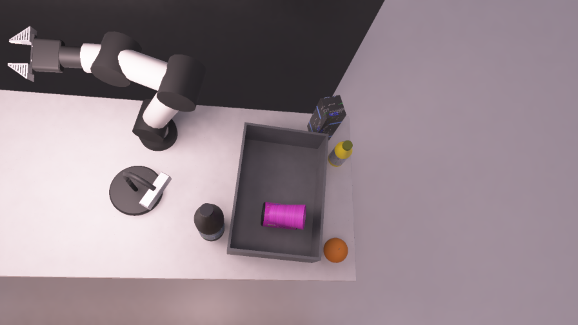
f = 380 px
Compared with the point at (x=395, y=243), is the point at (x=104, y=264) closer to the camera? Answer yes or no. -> Yes.
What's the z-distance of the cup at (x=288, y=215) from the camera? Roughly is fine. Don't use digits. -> One hundred five centimetres.
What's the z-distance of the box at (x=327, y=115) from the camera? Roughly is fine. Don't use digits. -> One hundred nine centimetres.
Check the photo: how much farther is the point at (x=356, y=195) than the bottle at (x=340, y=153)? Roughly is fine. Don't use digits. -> Seventy-nine centimetres.
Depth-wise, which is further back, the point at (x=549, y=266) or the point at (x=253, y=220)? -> The point at (x=549, y=266).
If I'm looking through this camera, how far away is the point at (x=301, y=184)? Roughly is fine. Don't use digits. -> One hundred twenty-three centimetres.
